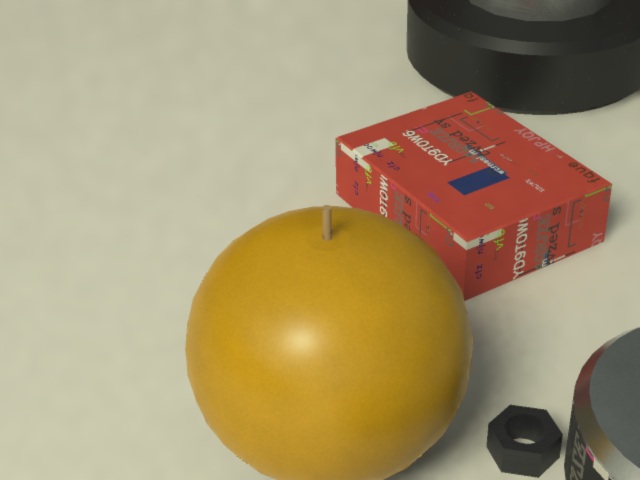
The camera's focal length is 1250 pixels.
Prompt: Less than 0.9 meters from the camera: is that where the nut at (528,429) is?
Response: Yes.

Prompt: depth of the box at (475,190)
[meters]
Response: 0.448

Prompt: Which one is farther, camera-wise: point (461,30) or point (410,318)?
Response: point (461,30)

